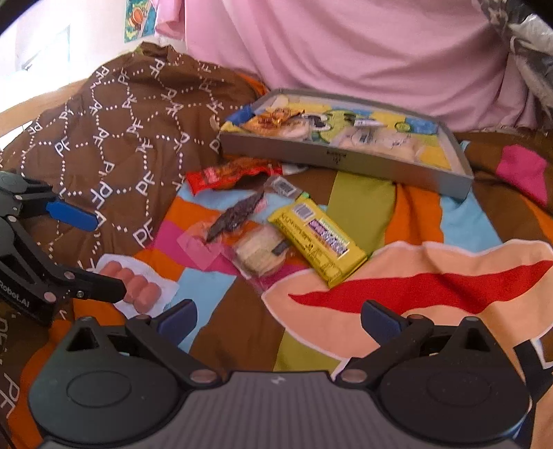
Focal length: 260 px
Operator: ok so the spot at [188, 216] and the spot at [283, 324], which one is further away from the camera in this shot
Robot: The spot at [188, 216].
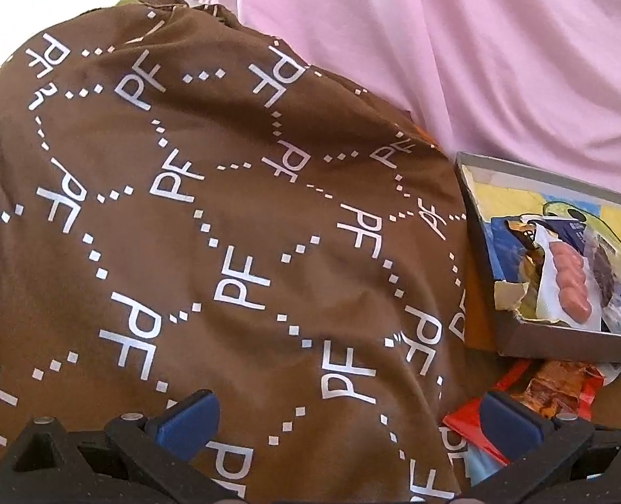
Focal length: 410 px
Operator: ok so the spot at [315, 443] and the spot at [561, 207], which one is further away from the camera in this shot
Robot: The spot at [561, 207].
